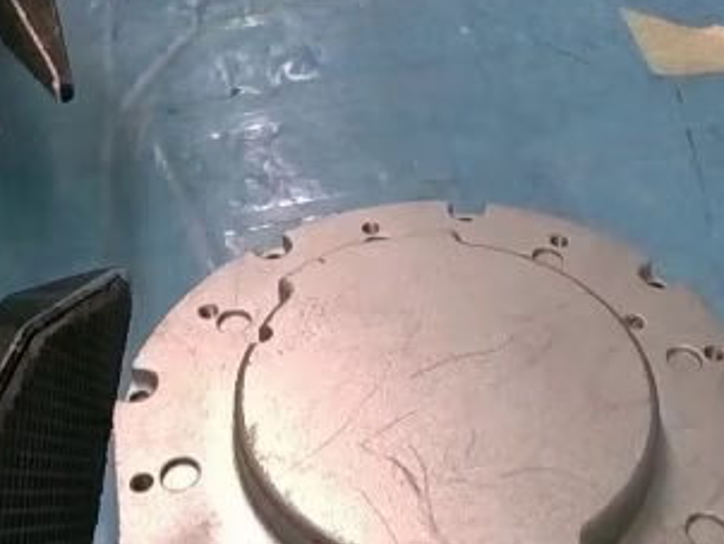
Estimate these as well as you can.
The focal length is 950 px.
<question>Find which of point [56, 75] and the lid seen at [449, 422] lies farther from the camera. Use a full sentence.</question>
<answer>Between point [56, 75] and the lid seen at [449, 422], the object deeper in the scene is point [56, 75].</answer>
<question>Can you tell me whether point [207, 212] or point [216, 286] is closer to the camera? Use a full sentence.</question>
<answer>Looking at point [207, 212] and point [216, 286], the camera sits closer to point [216, 286].</answer>
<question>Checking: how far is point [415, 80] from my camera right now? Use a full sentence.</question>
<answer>The range from the camera to point [415, 80] is 9.1 inches.</answer>
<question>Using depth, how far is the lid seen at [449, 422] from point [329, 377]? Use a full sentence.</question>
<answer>The direct distance between the lid seen at [449, 422] and point [329, 377] works out to 0.6 inches.</answer>
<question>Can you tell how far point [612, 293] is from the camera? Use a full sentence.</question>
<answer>Along the camera's viewing axis, point [612, 293] is 4.8 inches out.</answer>
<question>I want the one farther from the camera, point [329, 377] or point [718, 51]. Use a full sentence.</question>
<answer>Ranking point [329, 377] and point [718, 51] by depth, the farther comes out as point [718, 51].</answer>
